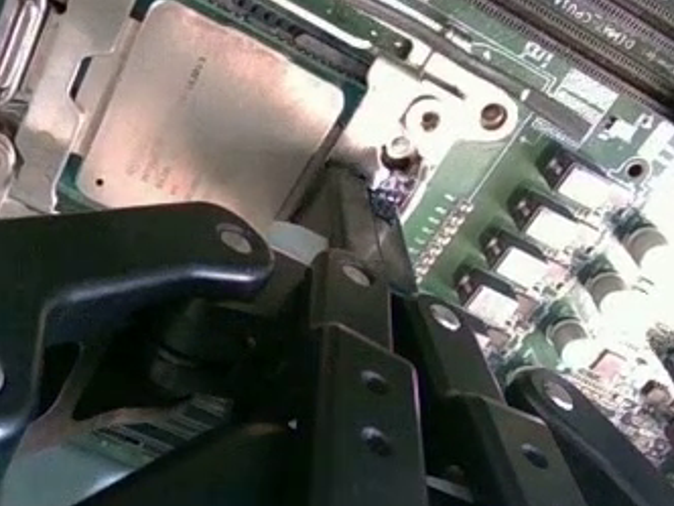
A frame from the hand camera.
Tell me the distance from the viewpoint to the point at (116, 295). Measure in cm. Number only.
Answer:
9.3
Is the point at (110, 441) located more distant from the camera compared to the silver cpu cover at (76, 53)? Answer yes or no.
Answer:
yes
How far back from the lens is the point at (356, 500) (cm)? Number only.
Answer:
7.4
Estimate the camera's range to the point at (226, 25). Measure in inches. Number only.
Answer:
5.5
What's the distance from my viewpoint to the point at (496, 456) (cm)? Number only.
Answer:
9.1
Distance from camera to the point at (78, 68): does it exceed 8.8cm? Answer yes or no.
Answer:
yes
